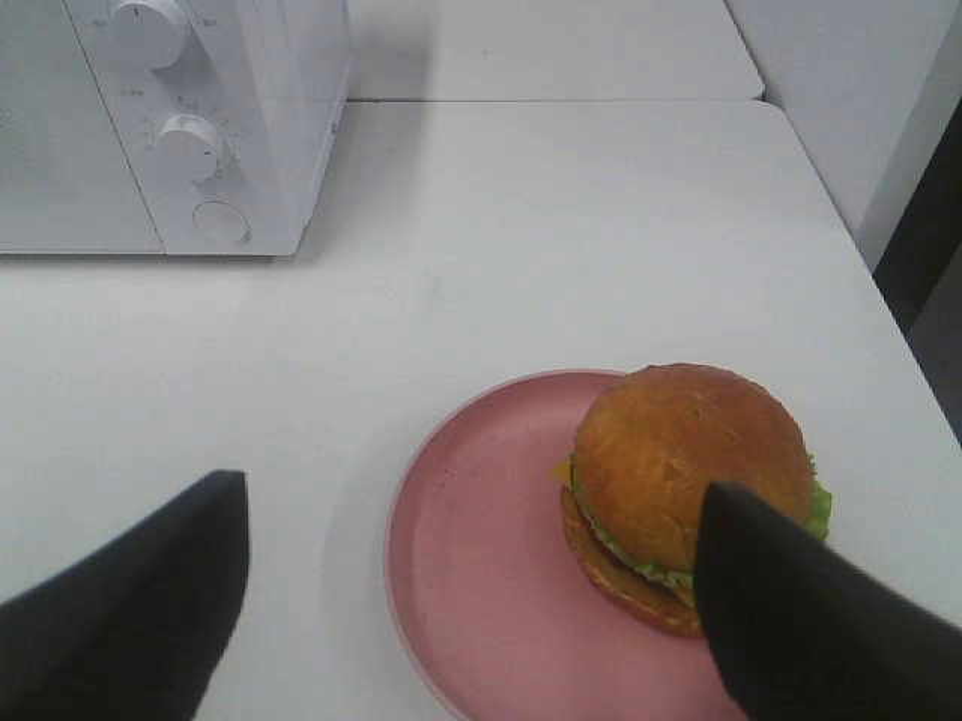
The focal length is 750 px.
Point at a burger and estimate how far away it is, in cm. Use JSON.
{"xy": [687, 487], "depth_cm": 29.4}
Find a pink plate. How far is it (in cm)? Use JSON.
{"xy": [496, 588], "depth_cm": 36.2}
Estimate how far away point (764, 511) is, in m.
0.11
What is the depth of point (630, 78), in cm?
72.7
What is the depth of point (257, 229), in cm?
51.3
